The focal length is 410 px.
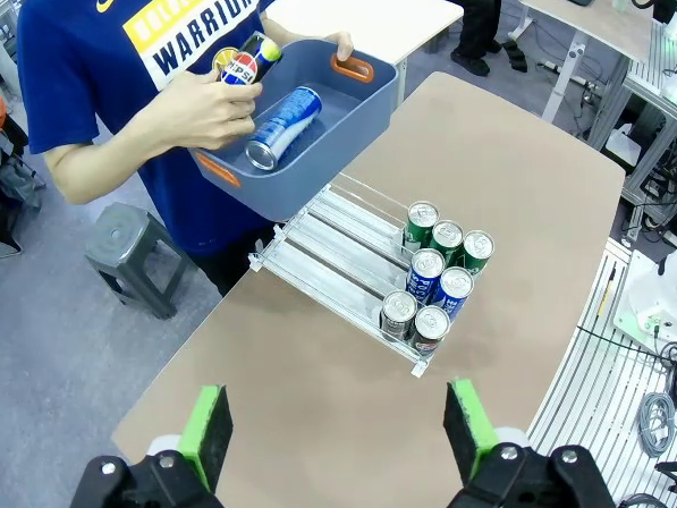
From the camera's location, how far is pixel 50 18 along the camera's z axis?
354 millimetres

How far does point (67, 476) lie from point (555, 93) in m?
2.82

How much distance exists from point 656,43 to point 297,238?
83.09 inches

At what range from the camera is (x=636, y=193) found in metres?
1.71

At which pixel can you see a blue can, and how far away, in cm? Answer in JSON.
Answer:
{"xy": [281, 110], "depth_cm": 53.6}

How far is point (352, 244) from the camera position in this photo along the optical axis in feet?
2.59

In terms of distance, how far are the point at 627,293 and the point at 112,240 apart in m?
1.67

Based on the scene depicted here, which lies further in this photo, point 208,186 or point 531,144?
point 531,144

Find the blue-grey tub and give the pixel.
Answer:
(348,112)

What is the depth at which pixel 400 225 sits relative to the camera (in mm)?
810

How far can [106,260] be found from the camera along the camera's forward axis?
4.421 feet

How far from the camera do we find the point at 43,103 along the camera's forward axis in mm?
413

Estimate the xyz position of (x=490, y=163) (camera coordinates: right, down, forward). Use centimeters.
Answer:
(34.8, -20.8, 87.9)

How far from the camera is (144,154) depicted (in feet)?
1.48

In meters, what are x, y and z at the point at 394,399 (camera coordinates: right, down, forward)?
(0.094, 0.245, 0.654)

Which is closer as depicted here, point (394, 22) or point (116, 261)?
point (394, 22)

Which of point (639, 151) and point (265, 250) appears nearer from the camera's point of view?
point (265, 250)

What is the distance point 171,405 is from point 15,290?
1827 mm

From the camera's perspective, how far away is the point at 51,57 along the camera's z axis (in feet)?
1.27

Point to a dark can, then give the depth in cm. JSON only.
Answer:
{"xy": [245, 65], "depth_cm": 46.1}
